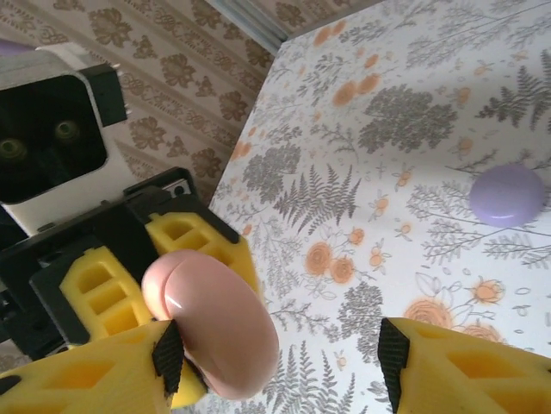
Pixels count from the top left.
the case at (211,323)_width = 24 millimetres
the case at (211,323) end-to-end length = 45 millimetres
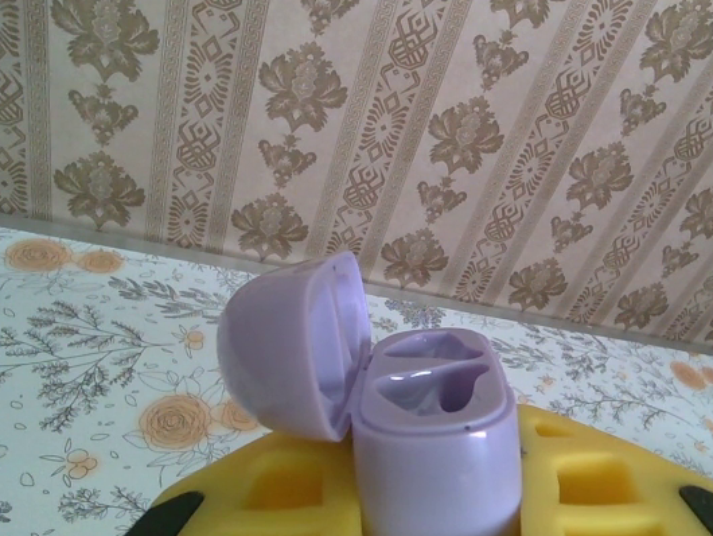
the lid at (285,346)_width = 23 millimetres
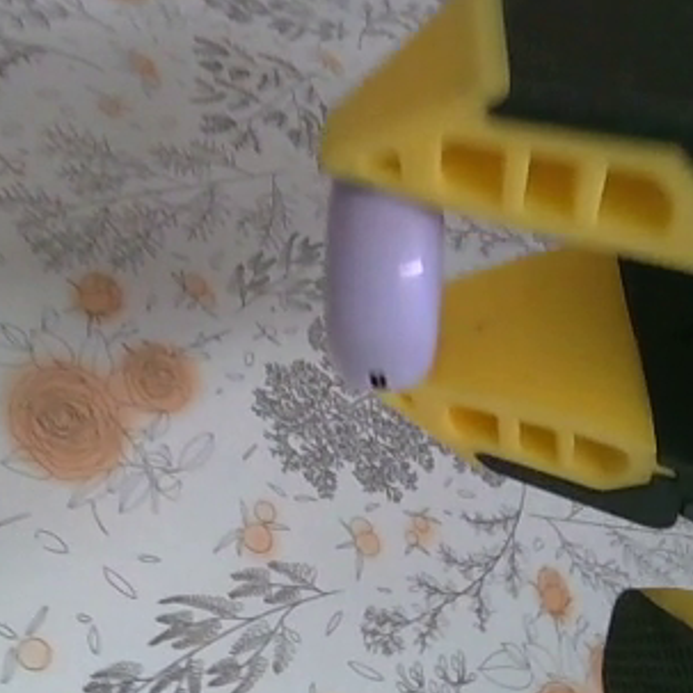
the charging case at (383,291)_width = 19 millimetres
